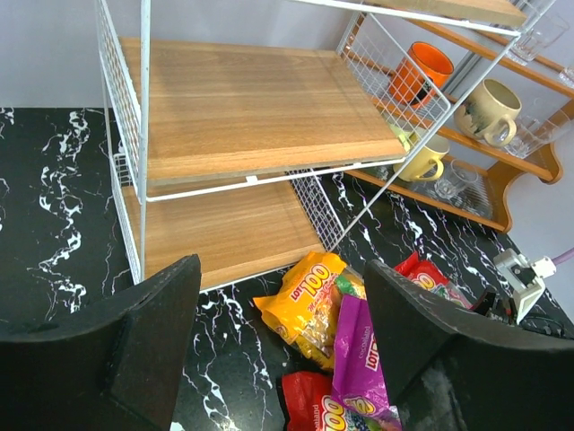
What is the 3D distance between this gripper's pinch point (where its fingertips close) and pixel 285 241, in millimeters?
427

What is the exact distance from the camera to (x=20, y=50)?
0.498 metres

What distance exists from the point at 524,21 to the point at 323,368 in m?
0.433

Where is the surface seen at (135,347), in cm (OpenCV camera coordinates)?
(-3.6, 3.0, 8.1)

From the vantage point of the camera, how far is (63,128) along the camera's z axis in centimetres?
56.5

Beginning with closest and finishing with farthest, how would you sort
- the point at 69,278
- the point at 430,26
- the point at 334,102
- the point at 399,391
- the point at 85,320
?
1. the point at 85,320
2. the point at 399,391
3. the point at 334,102
4. the point at 69,278
5. the point at 430,26

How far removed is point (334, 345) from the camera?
1.390ft

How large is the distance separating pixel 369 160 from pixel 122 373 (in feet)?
1.141

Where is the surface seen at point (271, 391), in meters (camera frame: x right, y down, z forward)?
(-0.022, 0.226, 0.455)

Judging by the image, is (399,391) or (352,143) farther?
(352,143)

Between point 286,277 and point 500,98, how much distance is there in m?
0.518

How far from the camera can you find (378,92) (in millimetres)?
699

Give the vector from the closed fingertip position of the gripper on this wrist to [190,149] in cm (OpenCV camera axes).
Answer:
(-8.3, -8.0, 15.5)

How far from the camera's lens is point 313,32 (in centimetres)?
65.4

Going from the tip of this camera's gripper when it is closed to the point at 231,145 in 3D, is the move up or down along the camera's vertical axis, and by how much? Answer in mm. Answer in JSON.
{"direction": "up", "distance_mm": 86}

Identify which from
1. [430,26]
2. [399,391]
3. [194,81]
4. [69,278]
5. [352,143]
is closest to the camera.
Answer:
[399,391]

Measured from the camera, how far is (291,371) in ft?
1.566

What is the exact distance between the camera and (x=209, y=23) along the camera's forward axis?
574mm

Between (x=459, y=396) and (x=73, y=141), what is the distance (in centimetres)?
63.9

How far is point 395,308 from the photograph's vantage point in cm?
11.0

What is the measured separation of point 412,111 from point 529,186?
14.86 inches

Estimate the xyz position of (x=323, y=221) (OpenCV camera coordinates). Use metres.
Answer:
(0.062, 0.005, 0.622)

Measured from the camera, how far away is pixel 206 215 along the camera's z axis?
0.552 m

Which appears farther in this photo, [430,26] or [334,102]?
[430,26]

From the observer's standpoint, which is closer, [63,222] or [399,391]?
[399,391]

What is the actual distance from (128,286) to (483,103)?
0.644 meters

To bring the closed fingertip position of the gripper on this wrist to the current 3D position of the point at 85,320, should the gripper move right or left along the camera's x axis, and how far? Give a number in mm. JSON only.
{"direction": "left", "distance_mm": 43}
